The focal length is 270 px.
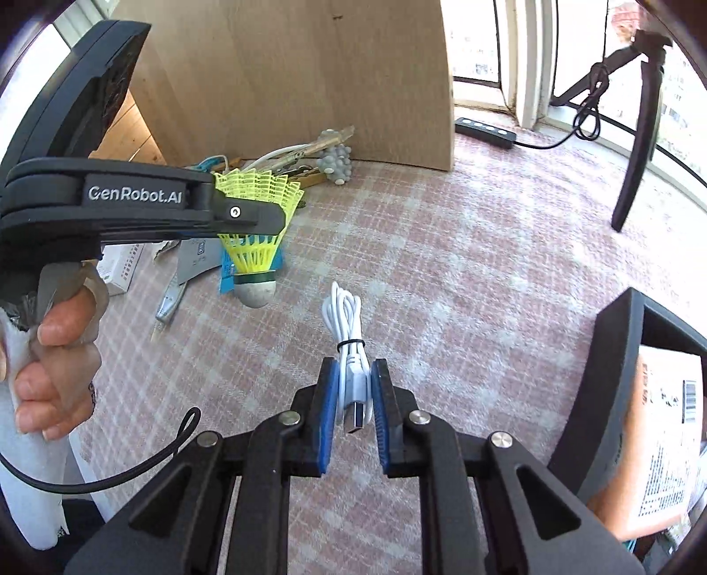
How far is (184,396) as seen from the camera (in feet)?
0.667

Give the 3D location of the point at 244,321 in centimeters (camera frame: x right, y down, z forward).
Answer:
(-9.3, 2.2, 21.5)

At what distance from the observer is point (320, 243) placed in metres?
0.223

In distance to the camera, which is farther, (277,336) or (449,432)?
(277,336)

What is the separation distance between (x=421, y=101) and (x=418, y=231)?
0.353 ft

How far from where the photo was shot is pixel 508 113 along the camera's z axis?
22.6cm

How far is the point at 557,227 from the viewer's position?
168mm

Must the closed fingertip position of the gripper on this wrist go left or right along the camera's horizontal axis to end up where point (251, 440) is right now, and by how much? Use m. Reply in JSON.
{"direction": "left", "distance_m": 0.030}

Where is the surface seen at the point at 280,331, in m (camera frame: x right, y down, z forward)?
(-0.056, 0.028, 0.201)

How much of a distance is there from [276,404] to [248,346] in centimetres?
5.3

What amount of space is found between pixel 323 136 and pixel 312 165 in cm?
6.3

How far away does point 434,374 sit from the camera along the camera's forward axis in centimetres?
15.8

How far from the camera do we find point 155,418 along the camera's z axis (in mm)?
203

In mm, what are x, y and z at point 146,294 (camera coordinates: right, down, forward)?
(-275, 0, 282)

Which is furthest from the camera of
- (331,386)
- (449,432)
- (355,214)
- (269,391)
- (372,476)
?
(355,214)

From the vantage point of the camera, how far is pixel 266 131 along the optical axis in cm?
26.2

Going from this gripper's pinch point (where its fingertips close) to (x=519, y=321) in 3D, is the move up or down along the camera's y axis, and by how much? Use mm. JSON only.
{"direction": "up", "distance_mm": 19}

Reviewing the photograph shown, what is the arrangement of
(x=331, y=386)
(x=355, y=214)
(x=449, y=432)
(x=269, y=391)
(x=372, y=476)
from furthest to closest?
(x=355, y=214) > (x=269, y=391) > (x=372, y=476) > (x=331, y=386) > (x=449, y=432)

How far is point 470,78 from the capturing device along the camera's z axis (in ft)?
0.767

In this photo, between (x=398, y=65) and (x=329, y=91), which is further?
(x=329, y=91)

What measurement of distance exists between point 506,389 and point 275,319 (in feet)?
0.565

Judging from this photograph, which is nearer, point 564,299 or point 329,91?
point 564,299

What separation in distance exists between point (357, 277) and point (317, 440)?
141 millimetres

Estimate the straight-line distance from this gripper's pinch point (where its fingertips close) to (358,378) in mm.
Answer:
15

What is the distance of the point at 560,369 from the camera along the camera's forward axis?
13.2 centimetres

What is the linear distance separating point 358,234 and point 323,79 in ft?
0.482

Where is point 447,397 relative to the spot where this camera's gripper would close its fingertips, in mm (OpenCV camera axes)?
(55, 26, 20)
